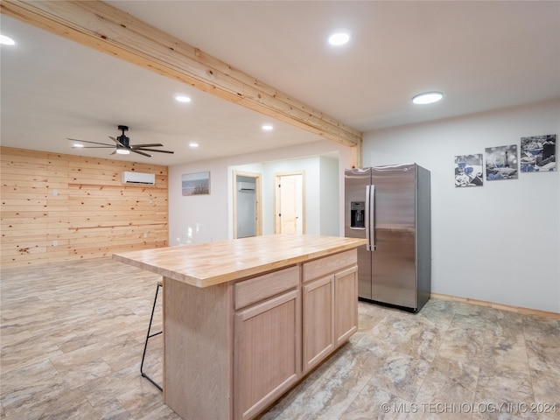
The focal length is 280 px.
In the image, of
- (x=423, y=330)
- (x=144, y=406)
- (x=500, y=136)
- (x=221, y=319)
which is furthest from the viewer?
(x=500, y=136)

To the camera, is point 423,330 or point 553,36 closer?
point 553,36

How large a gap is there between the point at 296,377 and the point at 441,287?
2.91m

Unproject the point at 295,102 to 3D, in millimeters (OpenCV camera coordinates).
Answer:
(169, -1180, 3061)

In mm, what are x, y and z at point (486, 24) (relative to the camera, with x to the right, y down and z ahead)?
(1332, -1202, 1798)

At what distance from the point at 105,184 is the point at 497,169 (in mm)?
7754

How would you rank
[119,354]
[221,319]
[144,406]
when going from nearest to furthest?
[221,319]
[144,406]
[119,354]

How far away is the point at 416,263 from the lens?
10.8 feet

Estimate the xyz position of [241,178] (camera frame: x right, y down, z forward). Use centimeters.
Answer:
(-104, -83, 745)

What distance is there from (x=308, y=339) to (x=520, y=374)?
1630 mm

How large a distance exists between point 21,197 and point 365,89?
22.4 ft

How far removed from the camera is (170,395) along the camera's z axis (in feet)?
5.80

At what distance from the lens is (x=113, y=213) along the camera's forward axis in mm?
6992

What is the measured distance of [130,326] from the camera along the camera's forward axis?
2.94 m

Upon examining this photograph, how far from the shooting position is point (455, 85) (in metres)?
2.71

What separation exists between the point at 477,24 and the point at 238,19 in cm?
154

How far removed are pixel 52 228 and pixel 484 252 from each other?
7.98 m

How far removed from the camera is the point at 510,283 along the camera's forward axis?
3.37m

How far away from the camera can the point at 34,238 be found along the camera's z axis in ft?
19.1

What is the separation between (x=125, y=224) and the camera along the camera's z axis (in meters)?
7.21

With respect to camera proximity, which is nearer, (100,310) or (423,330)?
(423,330)

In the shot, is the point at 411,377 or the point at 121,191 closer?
the point at 411,377

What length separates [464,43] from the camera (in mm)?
2012
